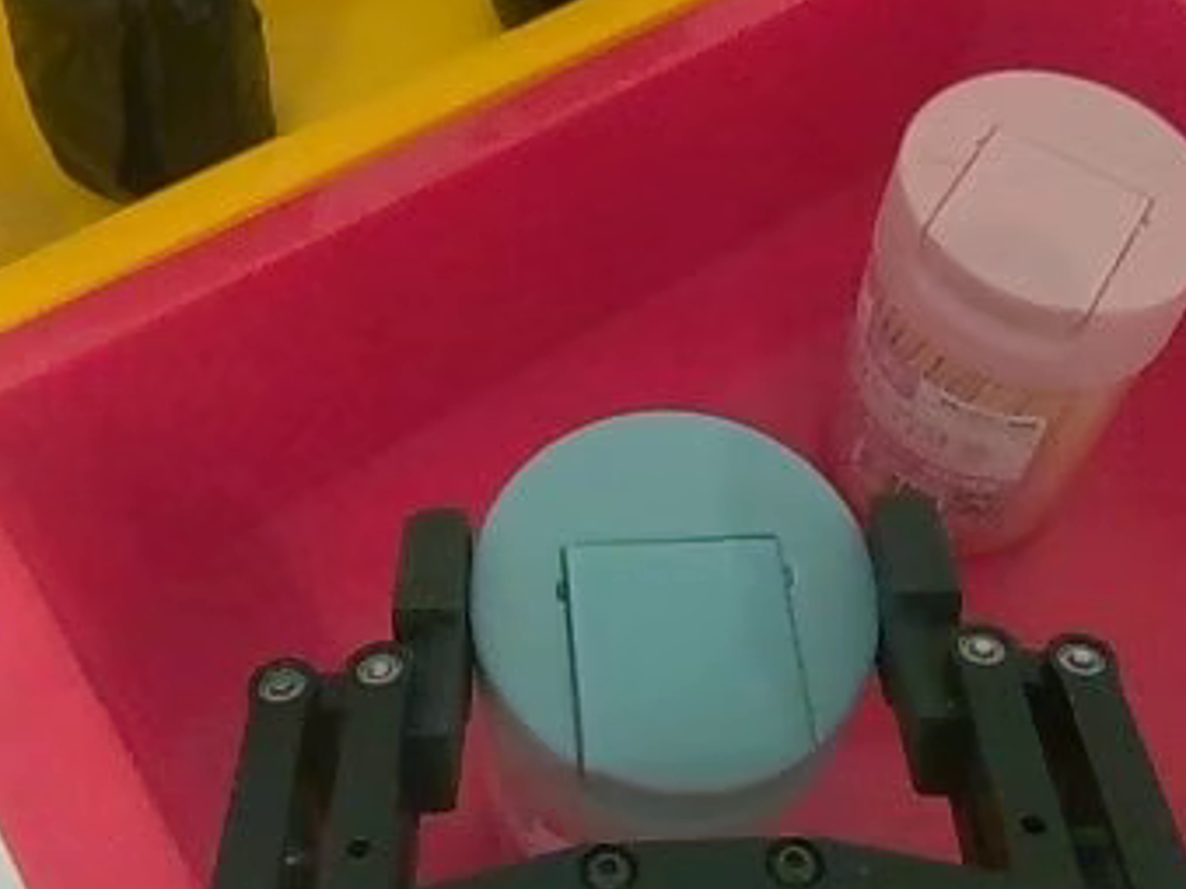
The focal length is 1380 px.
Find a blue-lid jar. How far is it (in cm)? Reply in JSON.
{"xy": [673, 617], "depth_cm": 15.4}
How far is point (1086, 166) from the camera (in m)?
0.208
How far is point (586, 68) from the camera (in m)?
0.237
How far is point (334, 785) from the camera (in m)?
0.134
